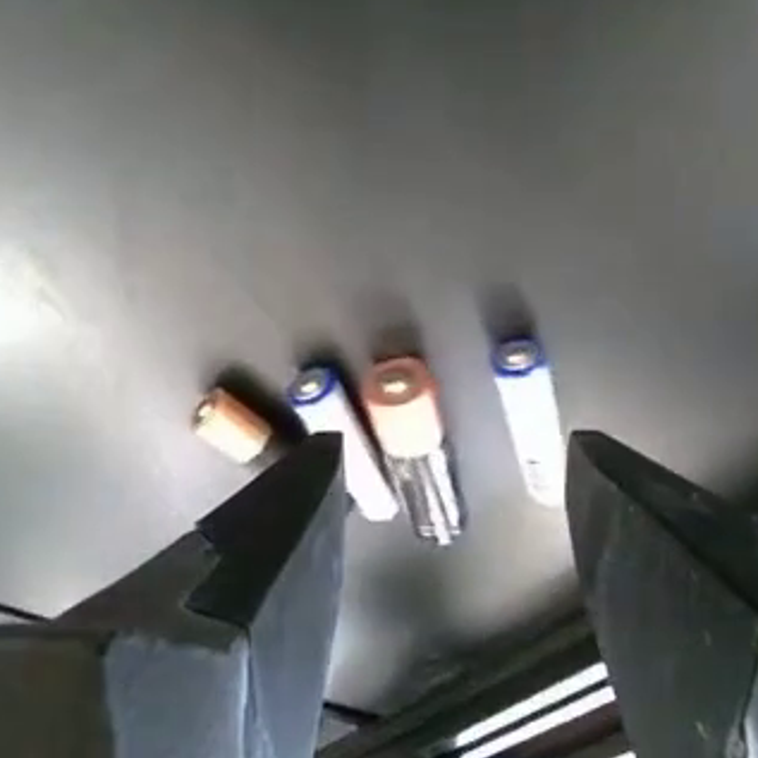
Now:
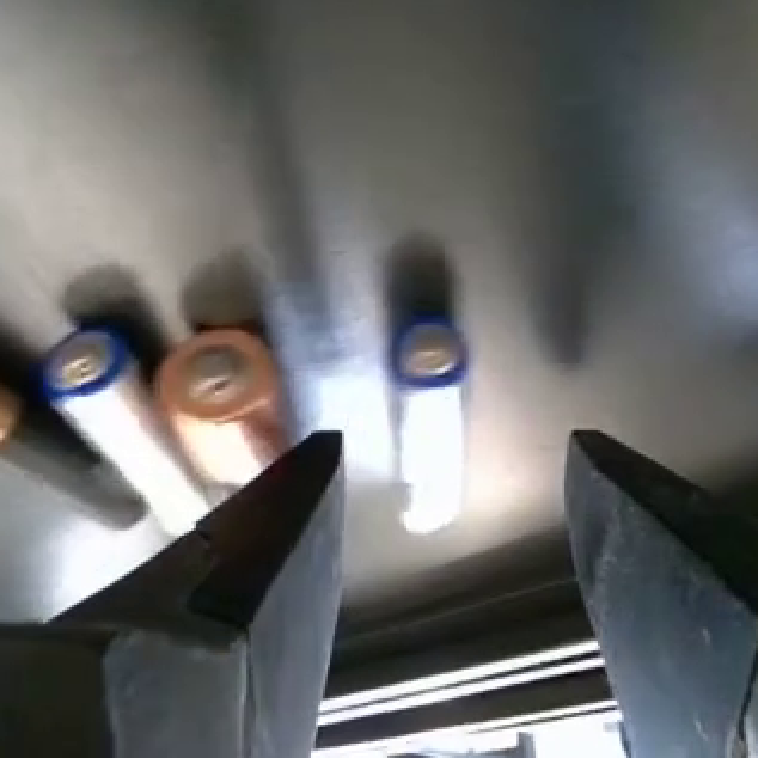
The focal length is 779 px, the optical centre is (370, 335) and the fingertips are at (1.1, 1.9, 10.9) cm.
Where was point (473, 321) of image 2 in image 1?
[547, 336]
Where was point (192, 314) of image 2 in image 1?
[373, 352]
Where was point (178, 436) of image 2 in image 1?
[369, 435]
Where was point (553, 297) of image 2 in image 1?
[594, 313]
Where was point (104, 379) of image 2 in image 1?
[322, 395]
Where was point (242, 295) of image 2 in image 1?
[403, 335]
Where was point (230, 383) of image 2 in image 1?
[402, 385]
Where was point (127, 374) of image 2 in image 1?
[336, 392]
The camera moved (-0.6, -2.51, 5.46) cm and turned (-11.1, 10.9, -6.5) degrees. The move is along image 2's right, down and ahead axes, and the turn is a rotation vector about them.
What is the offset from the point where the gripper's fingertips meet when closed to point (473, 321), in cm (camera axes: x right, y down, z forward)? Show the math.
Match in image 1: (547, 336)
Lens distortion: small
Without the rotation = (547, 336) rotated by (11.1, -10.9, 6.5) degrees = (405, 197)
Disparity in y = 197 - 321 = -124 px
Pixels from centre = 197 - 335 = -138 px
Depth = (focal length · move down - pixels from centre · move ahead) / disparity = (779 · (-2.51) - (-138) · 5.46) / (-124) = (-1955.29 - (-753.48)) / (-124) = -1201.81 / (-124) = 9.7 cm
Right of the camera = (x - centre x) · depth / focal length = (473 - 370) · 9.7 / 779 = 1.3 cm
Down from the camera = (y - centre y) · depth / focal length = (321 - 335) · 9.7 / 779 = -0.2 cm
Offset = (right, down, depth) - fingertips = (1.3, -0.2, 9.7) - (1.1, 1.9, 10.9) = (0.2, -2.1, -1.2) cm
If I closed now, would that point be between the fingertips? no
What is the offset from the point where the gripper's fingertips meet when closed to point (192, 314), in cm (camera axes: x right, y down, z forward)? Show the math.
Match in image 1: (373, 352)
Lens distortion: small
Without the rotation = (373, 352) rotated by (11.1, -10.9, 6.5) degrees = (229, 190)
Disparity in y = 190 - 314 = -124 px
Pixels from centre = 190 - 335 = -145 px
Depth = (focal length · move down - pixels from centre · move ahead) / disparity = (779 · (-2.51) - (-145) · 5.46) / (-124) = (-1955.29 - (-791.7)) / (-124) = -1163.59 / (-124) = 9.4 cm
Right of the camera = (x - centre x) · depth / focal length = (192 - 370) · 9.4 / 779 = -2.1 cm
Down from the camera = (y - centre y) · depth / focal length = (314 - 335) · 9.4 / 779 = -0.3 cm
Offset = (right, down, depth) - fingertips = (-2.1, -0.3, 9.4) - (1.1, 1.9, 10.9) = (-3.2, -2.2, -1.5) cm
If I closed now, would that point be between the fingertips? no
